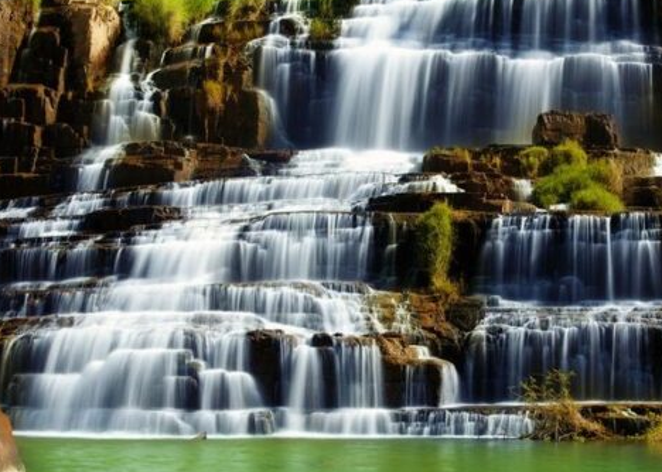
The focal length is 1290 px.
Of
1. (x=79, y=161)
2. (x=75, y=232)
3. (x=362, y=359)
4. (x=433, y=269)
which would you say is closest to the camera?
(x=362, y=359)

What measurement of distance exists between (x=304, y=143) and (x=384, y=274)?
42.3 ft

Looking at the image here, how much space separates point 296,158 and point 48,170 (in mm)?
7173

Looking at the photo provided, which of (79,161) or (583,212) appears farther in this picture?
(79,161)

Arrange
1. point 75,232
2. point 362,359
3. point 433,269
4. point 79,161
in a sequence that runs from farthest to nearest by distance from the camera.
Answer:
point 79,161, point 75,232, point 433,269, point 362,359

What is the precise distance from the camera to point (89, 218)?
1200 inches

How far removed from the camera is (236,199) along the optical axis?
3148 cm

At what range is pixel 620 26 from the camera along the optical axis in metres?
39.1

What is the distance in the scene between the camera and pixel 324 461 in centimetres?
1693

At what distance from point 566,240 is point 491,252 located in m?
1.53

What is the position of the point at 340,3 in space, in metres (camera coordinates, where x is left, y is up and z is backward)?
(-0.30, 7.54, -41.59)

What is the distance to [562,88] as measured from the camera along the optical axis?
37244mm

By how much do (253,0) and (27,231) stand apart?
15.3m

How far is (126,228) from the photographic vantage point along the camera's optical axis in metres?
29.5

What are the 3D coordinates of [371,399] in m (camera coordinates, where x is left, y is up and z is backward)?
(-0.68, -2.75, -21.68)

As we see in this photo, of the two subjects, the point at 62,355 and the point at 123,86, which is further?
the point at 123,86

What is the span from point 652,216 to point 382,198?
6.13 metres

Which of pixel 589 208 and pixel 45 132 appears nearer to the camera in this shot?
pixel 589 208

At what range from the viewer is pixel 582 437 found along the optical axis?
19.4 m

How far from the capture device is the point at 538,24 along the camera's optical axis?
39.5m

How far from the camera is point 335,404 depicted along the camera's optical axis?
2166 cm

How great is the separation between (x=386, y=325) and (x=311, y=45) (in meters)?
18.0

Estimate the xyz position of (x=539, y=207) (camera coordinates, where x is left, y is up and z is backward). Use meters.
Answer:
(-4.76, 0.66, -29.27)
